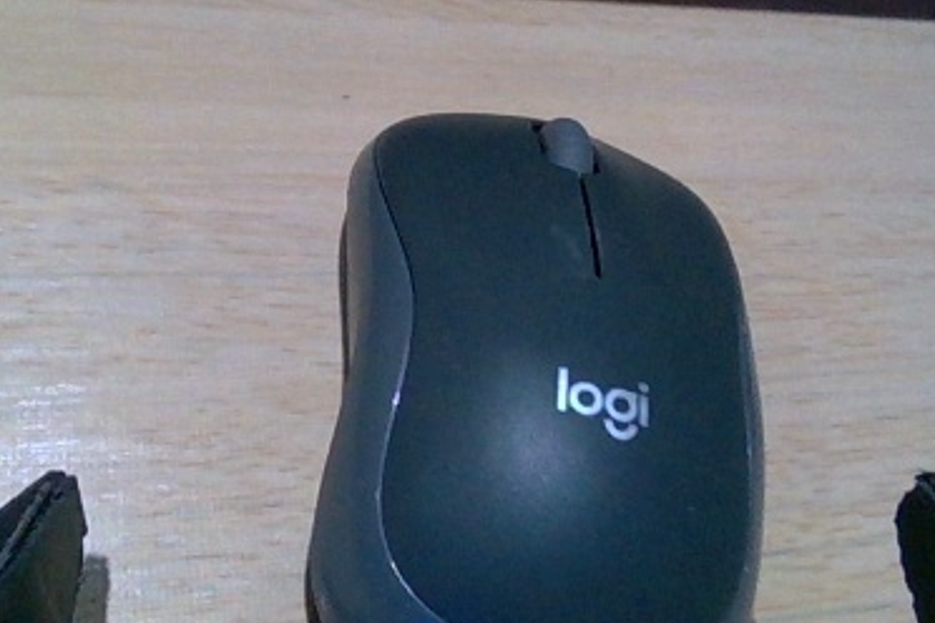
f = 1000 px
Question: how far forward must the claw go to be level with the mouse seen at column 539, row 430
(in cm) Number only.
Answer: 1.1

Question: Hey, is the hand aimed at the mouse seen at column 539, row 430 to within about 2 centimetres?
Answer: Yes

